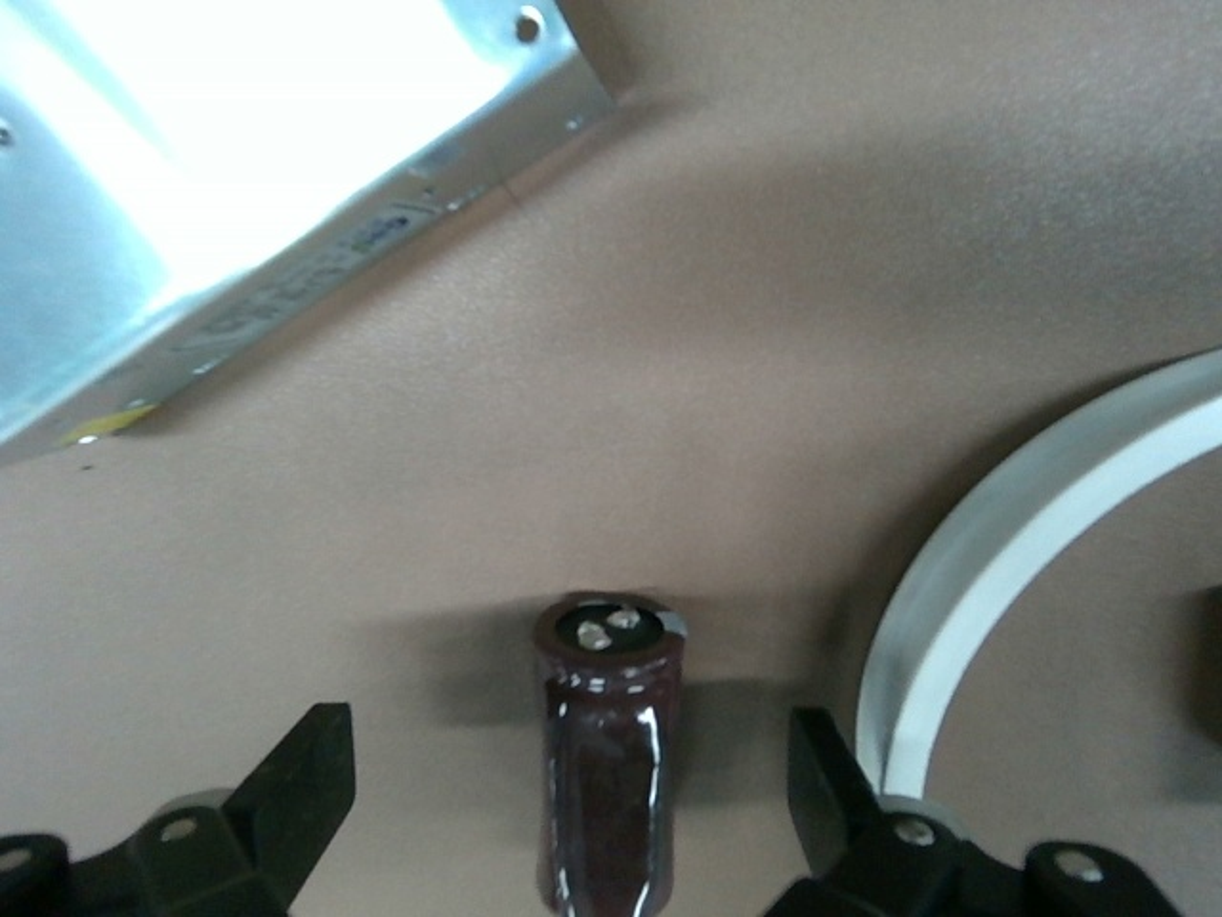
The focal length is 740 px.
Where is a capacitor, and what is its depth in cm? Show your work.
Pixel: (610, 755)
Edge pixels: (545, 755), (671, 755)
Apparent size = 671 - 545 = 126 px
True size: about 2.4 cm
Distance from the camera = focal length * true size / apparent size = 740 * 2.4 / 126 = 14.1 cm
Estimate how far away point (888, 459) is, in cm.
14.2
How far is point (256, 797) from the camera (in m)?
0.116
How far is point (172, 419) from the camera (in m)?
0.158
